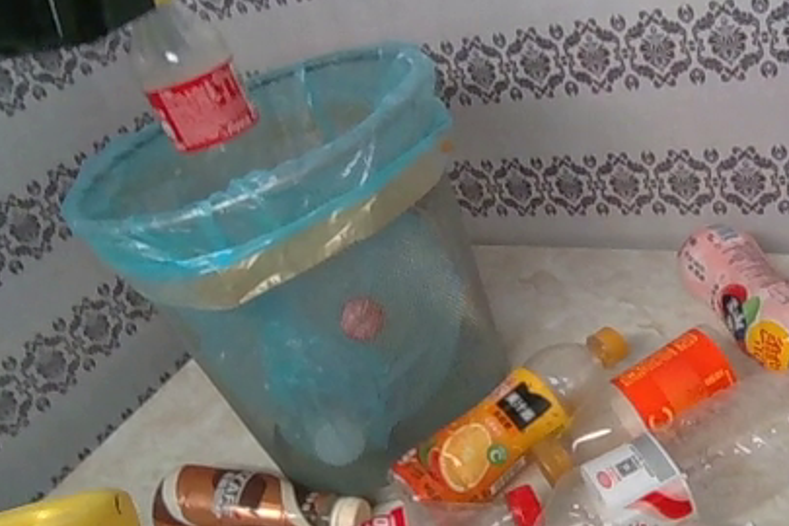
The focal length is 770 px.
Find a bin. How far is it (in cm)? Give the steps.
Location: (277, 347)
Endpoints: (195, 358), (445, 139)
Apparent span = √((445 - 195)² + (358 - 139)²) = 332 px
Actual span ≈ 22.5 cm
Depth = focal length × actual span / apparent span = 770 × 22.5 / 332 = 52.2 cm
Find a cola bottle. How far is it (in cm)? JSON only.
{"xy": [189, 98], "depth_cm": 48.6}
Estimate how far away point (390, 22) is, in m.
0.760
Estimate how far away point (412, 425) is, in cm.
55.6
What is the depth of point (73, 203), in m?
0.484
